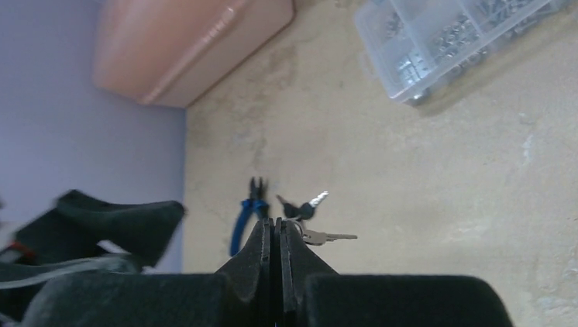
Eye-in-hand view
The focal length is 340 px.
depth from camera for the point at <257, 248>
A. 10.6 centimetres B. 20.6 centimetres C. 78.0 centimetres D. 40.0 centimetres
A
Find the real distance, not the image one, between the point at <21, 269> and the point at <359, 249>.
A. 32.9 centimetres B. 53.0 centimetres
A
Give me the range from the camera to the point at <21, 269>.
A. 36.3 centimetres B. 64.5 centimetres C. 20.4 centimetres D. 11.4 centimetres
C
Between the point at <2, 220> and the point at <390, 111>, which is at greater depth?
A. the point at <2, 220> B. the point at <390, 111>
A
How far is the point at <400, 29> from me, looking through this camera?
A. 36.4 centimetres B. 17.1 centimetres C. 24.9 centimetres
A
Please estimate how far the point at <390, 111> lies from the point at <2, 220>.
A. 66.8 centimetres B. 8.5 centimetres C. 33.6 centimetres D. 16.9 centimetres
A
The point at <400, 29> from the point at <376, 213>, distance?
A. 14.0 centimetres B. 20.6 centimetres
B
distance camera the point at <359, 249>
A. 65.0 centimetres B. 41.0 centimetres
B
